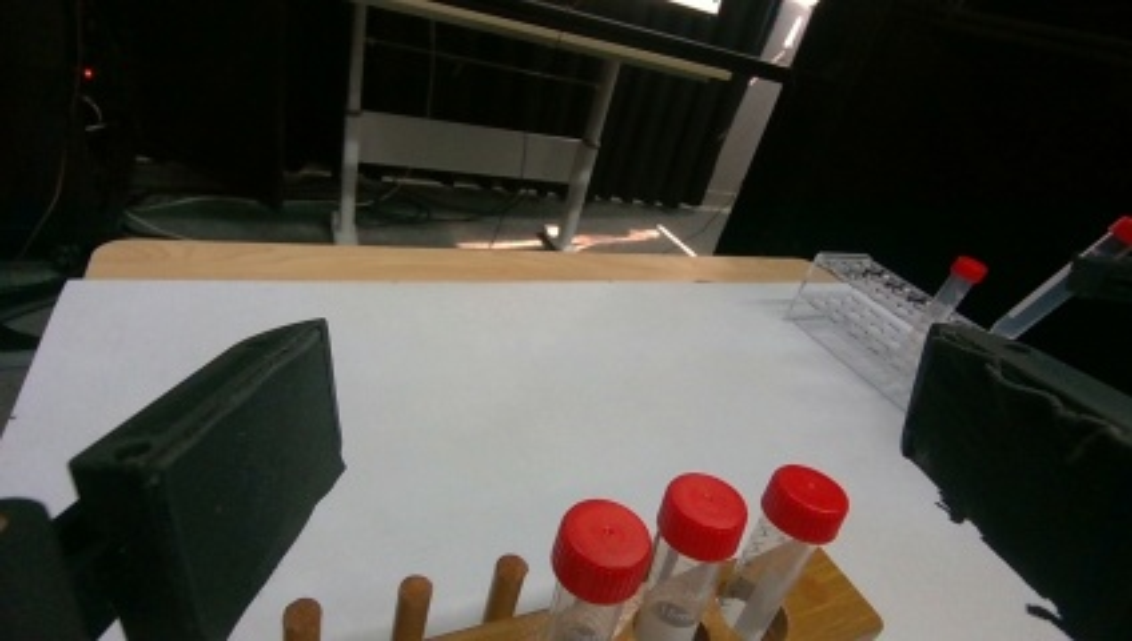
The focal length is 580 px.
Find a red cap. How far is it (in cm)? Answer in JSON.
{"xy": [700, 519], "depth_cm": 13.7}
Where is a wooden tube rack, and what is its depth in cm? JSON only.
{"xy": [826, 612], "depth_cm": 18.3}
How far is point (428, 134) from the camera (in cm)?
173.1
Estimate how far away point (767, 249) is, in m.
1.645
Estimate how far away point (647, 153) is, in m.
2.561
